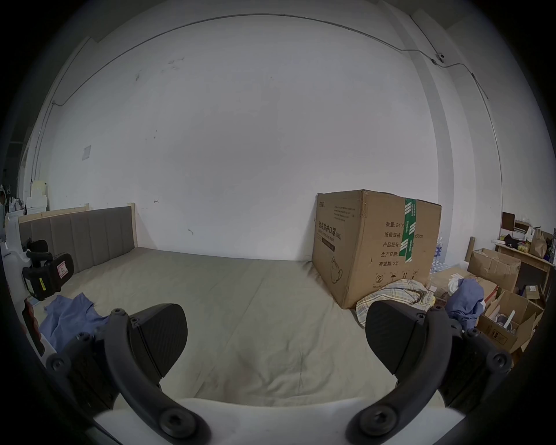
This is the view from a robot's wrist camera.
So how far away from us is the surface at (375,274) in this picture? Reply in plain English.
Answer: 582 mm.
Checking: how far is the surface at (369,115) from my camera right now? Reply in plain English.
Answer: That's 1059 mm.
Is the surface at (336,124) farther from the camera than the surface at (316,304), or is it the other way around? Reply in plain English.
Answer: The surface at (336,124) is further.
